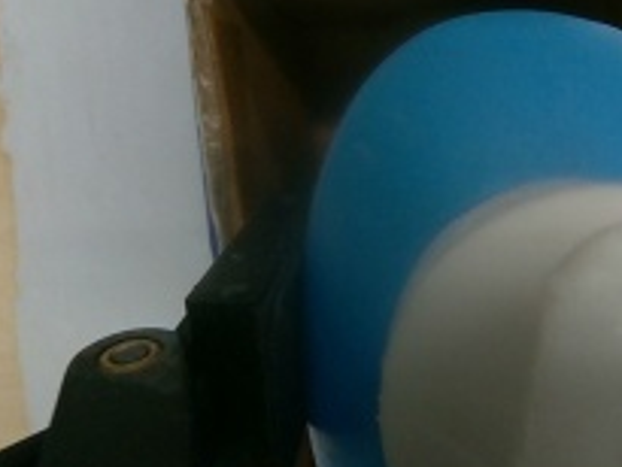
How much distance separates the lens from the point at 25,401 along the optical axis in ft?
1.177

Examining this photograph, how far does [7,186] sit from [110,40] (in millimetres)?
86

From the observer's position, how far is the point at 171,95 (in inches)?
12.42

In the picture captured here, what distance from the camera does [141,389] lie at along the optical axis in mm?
69

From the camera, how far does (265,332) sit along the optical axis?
7.5 centimetres

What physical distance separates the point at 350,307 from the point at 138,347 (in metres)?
0.023

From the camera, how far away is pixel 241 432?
3.06 inches

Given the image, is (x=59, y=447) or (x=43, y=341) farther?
(x=43, y=341)

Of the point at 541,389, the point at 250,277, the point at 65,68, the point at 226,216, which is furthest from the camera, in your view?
the point at 65,68

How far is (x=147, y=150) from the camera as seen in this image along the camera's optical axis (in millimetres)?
322

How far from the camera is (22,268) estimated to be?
1.128ft

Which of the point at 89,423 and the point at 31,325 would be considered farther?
the point at 31,325

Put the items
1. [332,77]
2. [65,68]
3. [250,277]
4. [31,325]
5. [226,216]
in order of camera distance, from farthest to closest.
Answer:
[31,325], [65,68], [332,77], [226,216], [250,277]

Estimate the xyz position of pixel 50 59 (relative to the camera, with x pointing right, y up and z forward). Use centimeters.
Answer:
(-11.6, 8.0, 32.2)

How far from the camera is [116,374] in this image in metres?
0.071

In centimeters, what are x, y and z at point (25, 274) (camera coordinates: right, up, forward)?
(-13.1, -1.8, 34.4)

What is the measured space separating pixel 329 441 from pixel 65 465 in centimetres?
3.1

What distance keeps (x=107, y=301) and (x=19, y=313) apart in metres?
0.043

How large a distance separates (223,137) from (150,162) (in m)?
0.186

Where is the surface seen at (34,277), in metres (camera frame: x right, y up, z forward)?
(-0.127, -0.020, 0.344)

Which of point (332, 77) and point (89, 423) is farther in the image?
point (332, 77)

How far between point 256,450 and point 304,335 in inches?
0.58

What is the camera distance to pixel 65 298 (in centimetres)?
34.3
